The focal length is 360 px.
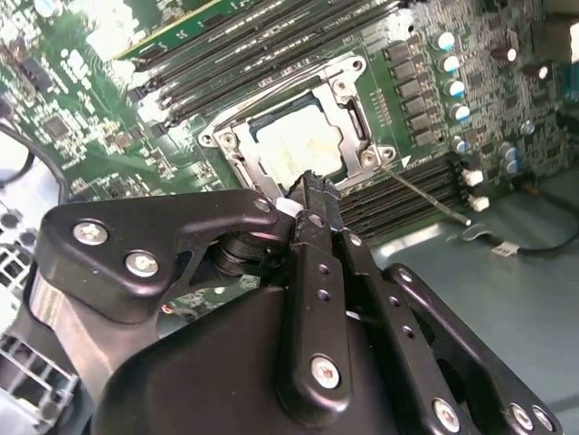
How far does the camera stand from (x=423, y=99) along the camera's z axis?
0.662 ft

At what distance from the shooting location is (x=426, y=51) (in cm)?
19.0

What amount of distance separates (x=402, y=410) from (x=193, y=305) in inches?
9.12

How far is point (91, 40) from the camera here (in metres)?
0.183

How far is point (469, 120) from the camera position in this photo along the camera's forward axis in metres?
0.210

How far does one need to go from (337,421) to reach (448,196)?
0.202m

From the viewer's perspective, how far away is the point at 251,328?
72 millimetres

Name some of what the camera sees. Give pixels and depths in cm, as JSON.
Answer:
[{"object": "cpu", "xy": [309, 189], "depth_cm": 14.7}, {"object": "metal-rimmed socket", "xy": [218, 138], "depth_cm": 20.6}, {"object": "thin metal rod", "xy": [424, 192], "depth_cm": 23.1}]

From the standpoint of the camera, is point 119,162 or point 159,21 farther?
point 119,162

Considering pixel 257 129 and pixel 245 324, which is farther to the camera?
pixel 257 129

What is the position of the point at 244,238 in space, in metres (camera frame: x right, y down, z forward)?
(-0.013, 0.007, 0.106)

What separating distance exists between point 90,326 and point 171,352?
0.67 inches

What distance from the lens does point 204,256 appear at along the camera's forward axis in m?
0.108

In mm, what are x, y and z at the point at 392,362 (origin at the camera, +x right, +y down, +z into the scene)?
(22, 31, 75)

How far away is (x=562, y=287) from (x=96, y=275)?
7.99 inches

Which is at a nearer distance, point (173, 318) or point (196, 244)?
point (196, 244)

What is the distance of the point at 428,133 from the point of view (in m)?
0.207

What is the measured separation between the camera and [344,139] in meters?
0.206
